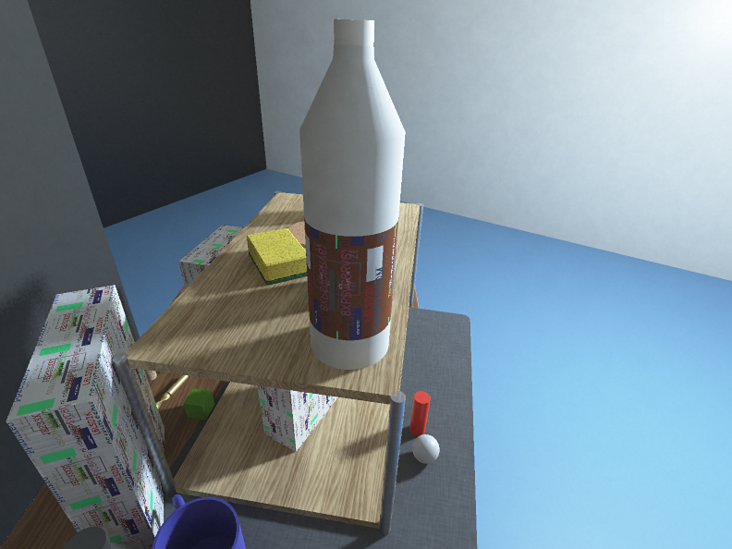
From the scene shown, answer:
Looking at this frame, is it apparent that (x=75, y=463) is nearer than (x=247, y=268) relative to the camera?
Yes

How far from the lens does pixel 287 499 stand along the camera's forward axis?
0.549 metres

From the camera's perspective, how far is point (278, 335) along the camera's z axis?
475mm

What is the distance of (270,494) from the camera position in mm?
554

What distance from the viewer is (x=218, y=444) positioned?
617 millimetres

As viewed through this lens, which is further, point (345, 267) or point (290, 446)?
point (290, 446)

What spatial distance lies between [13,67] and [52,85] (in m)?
0.103

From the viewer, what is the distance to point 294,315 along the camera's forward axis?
50.7 centimetres

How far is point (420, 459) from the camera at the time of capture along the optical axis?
0.598m

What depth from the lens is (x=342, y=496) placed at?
55.5cm

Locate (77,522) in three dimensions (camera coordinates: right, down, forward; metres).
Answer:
(-0.295, 0.254, 0.422)

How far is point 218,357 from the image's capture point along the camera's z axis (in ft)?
1.449

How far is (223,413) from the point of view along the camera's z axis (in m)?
0.664

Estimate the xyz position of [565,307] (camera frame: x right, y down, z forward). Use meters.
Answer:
(1.252, 0.205, 2.596)

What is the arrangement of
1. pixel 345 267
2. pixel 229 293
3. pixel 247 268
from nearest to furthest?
pixel 345 267 < pixel 229 293 < pixel 247 268

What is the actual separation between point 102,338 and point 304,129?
30.3 centimetres

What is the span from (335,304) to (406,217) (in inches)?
16.37

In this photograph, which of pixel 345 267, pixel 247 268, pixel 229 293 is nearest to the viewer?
pixel 345 267

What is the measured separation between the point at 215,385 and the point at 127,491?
30.7cm

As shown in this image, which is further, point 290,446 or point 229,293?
point 290,446

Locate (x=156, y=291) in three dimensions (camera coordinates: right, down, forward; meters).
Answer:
(-1.319, 0.107, 2.607)

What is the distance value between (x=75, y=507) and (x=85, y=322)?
185mm

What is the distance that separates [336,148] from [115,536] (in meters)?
0.480
